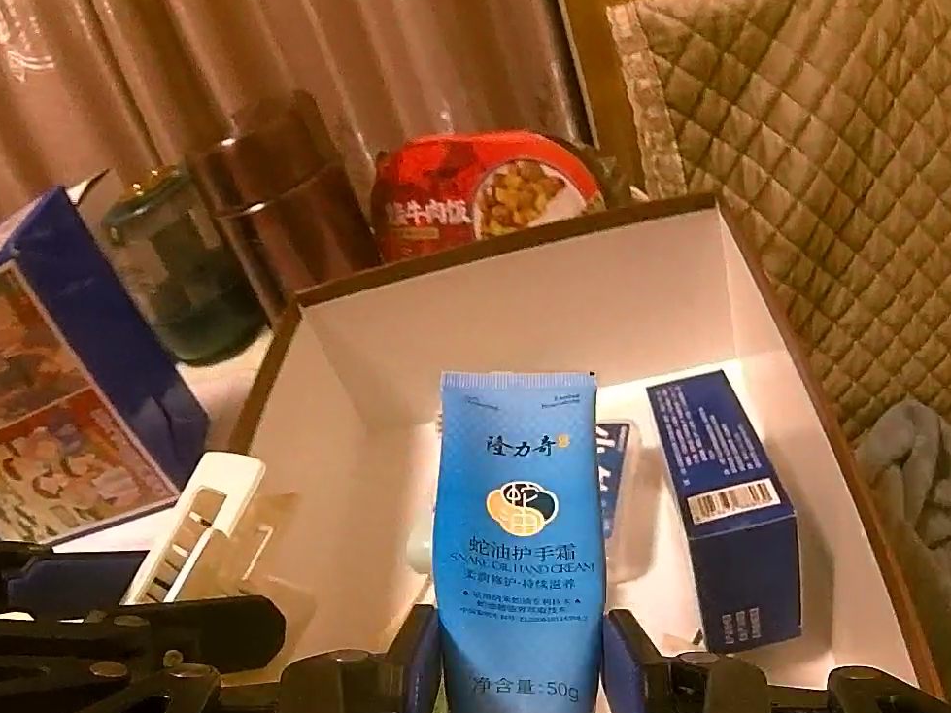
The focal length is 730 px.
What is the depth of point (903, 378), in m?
0.613
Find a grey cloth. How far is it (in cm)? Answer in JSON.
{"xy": [947, 505], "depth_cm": 55.4}
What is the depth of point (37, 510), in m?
0.461
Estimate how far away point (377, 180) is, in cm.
53.4
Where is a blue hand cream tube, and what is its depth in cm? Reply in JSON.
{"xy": [515, 526], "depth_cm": 15.7}
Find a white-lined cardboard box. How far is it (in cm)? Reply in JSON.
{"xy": [645, 294], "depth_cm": 39.8}
